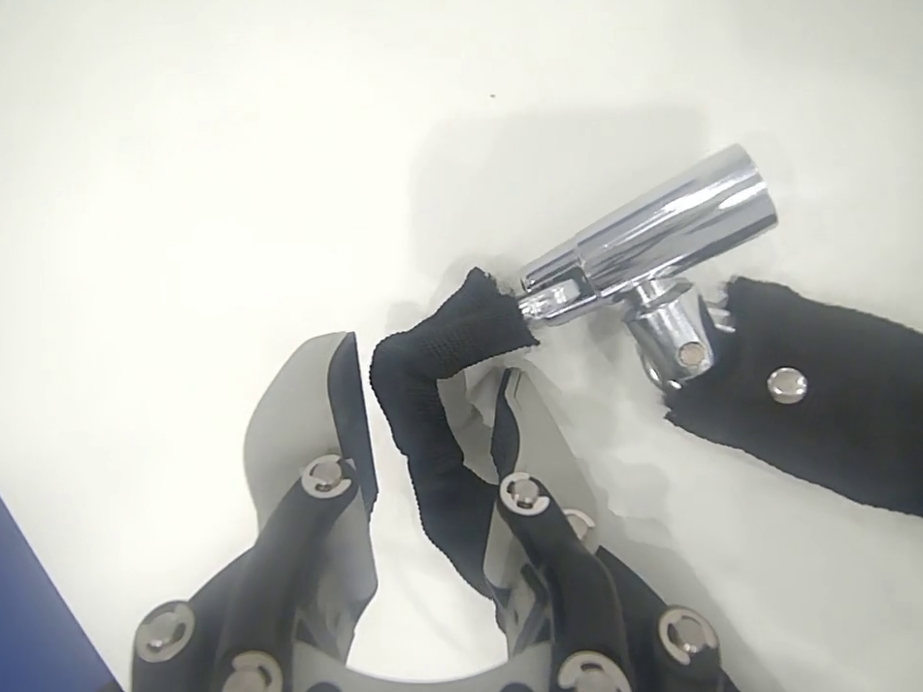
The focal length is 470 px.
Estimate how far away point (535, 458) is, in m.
0.101
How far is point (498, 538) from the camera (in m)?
0.088
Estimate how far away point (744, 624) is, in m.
0.123
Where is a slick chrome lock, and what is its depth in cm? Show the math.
Pixel: (628, 261)
Endpoints: (620, 207), (712, 365)
Apparent size = sqrt((712 - 620)^2 + (365 - 207)^2) = 183 px
Real size ≈ 3.9 cm
Depth = focal length * real size / apparent size = 470 * 3.9 / 183 = 10.0 cm
